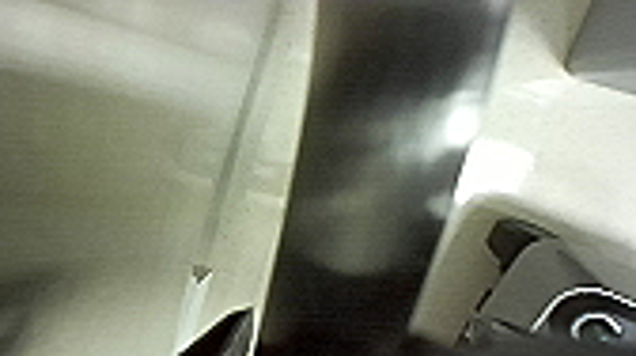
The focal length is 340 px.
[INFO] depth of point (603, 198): 677 millimeters
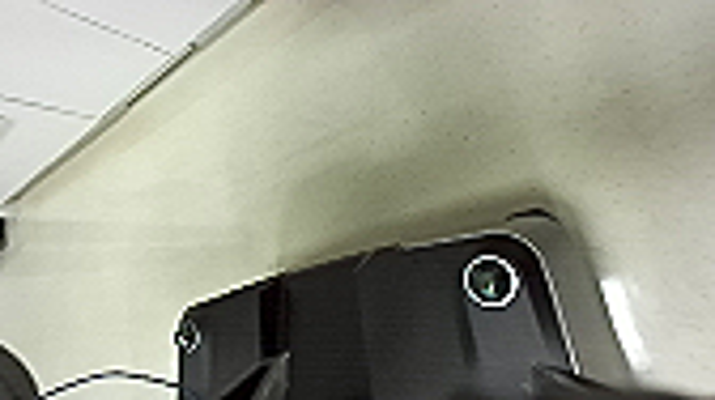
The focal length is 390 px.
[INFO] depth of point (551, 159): 640 millimeters
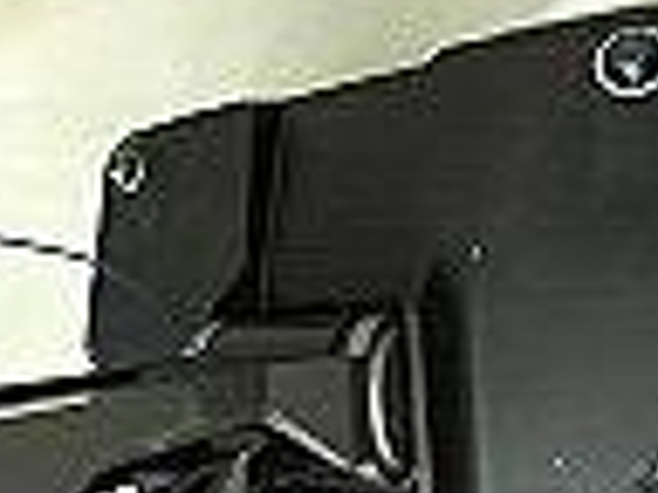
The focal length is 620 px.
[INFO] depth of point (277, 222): 650 millimeters
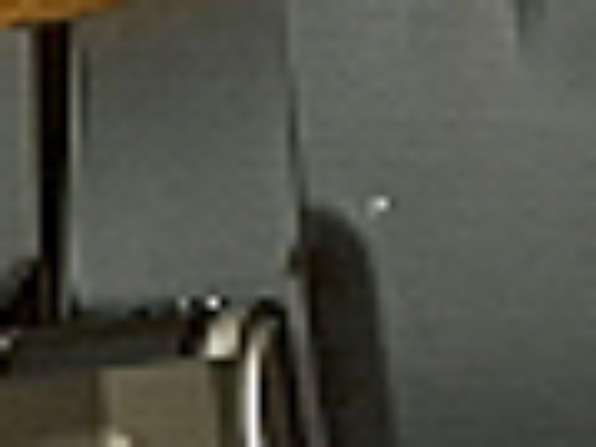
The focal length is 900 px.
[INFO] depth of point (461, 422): 474 millimeters
